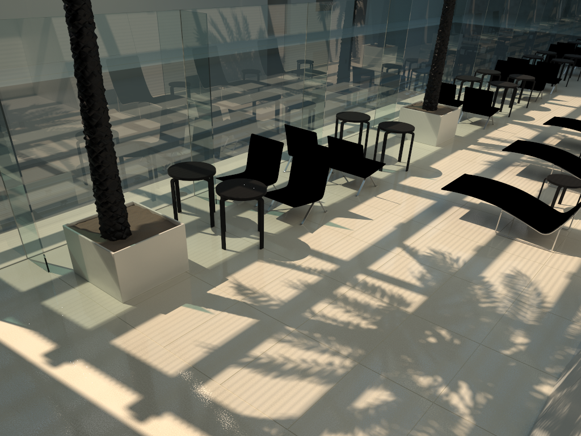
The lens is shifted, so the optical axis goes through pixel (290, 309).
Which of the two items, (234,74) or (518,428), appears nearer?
(518,428)

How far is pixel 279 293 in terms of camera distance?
5.95m

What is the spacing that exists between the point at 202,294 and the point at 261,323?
2.94 ft

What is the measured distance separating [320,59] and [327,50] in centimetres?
21

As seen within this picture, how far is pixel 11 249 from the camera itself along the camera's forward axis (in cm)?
616

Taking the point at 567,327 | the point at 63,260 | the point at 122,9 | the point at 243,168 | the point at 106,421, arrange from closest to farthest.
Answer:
the point at 106,421
the point at 567,327
the point at 63,260
the point at 243,168
the point at 122,9

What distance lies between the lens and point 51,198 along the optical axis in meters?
6.30

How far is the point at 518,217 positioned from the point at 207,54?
16.1 feet

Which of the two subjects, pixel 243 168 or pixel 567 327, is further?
pixel 243 168

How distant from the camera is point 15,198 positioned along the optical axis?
5.76m

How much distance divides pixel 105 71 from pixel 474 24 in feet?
39.0

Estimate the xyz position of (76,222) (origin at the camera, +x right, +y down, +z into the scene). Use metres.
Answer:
(-2.54, -1.04, 5.88)

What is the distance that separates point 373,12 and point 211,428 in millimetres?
9454

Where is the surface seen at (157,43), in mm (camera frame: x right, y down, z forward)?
(-1776, -3549, 6602)

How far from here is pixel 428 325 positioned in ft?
18.2

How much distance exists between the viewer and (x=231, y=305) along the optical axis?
225 inches

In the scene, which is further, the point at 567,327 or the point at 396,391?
the point at 567,327

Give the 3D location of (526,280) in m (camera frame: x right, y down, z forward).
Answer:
(3.06, -0.39, 6.42)

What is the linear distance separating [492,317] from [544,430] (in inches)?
84.7

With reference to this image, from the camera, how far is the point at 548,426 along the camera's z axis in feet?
12.2

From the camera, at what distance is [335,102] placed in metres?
10.3

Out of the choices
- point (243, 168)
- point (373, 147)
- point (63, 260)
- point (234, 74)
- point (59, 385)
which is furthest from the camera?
point (373, 147)

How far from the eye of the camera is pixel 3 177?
5.72 metres
